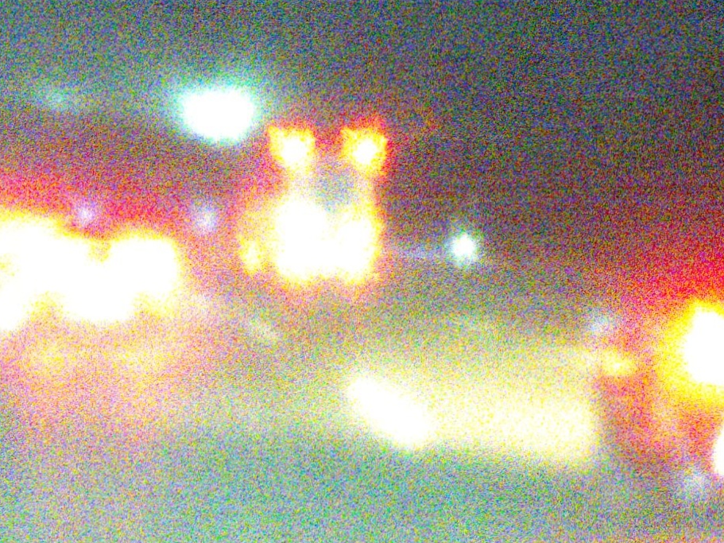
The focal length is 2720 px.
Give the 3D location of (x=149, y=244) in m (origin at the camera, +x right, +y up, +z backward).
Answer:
(-2.77, 0.35, -35.53)

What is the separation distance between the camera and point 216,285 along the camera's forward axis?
35.6 m

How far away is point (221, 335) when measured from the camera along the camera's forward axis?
35646 mm

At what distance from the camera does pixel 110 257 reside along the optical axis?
116ft

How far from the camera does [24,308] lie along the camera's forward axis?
35353mm

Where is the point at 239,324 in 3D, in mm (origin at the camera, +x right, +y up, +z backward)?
(-1608, -690, -35665)

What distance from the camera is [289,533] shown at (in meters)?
13.1

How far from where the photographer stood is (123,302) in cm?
3537

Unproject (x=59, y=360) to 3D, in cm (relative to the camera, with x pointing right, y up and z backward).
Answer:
(-394, -116, -3533)

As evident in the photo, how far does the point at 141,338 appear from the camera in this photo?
35447 mm

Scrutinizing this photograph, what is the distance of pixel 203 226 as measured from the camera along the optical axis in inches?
1397

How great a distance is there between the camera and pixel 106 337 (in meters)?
35.5
